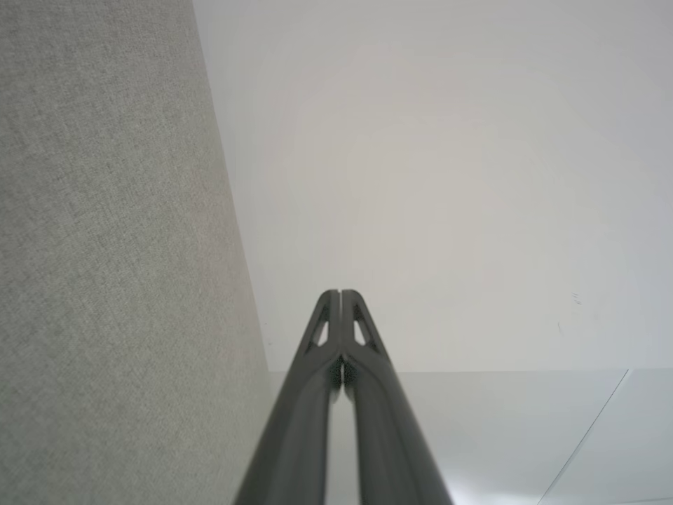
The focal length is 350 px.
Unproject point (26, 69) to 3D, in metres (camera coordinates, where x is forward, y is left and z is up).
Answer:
(0.145, 0.136, 0.080)

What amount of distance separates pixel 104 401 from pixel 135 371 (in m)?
0.028

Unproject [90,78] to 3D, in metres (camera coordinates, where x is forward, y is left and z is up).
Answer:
(0.182, 0.134, 0.094)

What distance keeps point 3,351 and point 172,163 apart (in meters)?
0.170

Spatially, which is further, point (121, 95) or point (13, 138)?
point (121, 95)

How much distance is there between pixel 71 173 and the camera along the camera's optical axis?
0.171 meters

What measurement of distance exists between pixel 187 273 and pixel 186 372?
0.263 feet

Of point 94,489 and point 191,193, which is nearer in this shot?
point 94,489

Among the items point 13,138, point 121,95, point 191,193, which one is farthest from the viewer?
point 191,193

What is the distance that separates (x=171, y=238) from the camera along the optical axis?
10.33 inches

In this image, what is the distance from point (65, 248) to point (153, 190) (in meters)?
0.084

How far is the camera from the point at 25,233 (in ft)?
0.483

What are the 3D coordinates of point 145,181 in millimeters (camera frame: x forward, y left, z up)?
(231, 128, 48)

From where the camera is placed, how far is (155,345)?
0.792 feet

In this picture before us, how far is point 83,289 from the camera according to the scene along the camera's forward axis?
177 mm

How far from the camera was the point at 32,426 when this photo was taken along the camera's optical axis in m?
0.150

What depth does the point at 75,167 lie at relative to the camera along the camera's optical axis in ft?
0.571

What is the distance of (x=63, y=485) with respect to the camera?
0.546ft

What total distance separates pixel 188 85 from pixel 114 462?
28.8cm

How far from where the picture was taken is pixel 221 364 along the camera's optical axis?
0.360 m

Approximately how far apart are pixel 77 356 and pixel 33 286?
0.044m

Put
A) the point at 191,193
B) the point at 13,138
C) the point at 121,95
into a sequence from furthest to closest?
1. the point at 191,193
2. the point at 121,95
3. the point at 13,138

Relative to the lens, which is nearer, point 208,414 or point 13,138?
point 13,138
